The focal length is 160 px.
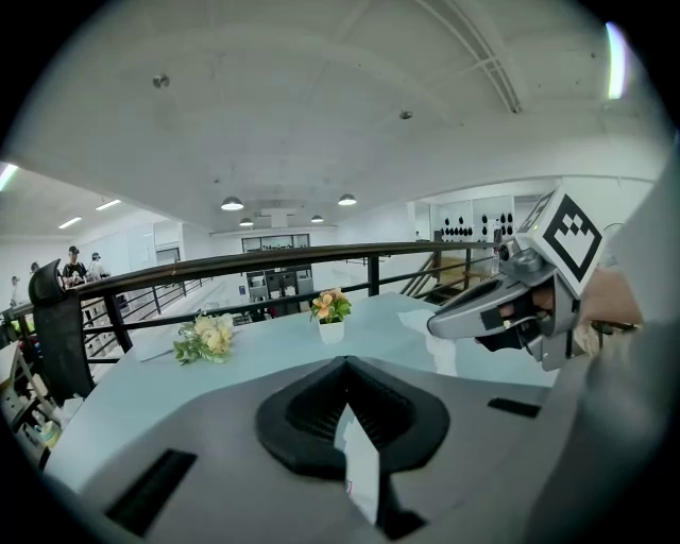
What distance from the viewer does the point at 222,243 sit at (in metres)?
5.396

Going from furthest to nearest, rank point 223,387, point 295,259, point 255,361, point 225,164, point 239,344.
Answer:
point 225,164
point 295,259
point 239,344
point 255,361
point 223,387

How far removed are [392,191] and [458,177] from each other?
1.942 meters

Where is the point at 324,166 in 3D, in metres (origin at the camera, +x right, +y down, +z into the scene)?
(-0.476, -2.867, 3.742)

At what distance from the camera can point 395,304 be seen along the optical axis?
66.8 cm

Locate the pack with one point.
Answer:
[359,468]

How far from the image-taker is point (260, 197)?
15.345 feet

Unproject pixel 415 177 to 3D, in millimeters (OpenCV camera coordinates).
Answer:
(1812, -2401, 3413)

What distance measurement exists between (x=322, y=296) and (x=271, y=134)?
368.6 cm

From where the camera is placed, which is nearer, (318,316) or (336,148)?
(318,316)

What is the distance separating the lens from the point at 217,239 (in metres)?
5.264

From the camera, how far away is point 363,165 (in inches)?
150.21

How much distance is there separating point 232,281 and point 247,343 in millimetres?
6885

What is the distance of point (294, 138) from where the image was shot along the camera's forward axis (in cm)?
266.0

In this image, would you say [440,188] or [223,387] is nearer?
[223,387]

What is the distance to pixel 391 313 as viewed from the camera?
581 millimetres

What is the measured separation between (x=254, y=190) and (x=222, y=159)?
64.91 inches

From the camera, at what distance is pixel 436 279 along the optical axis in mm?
3634
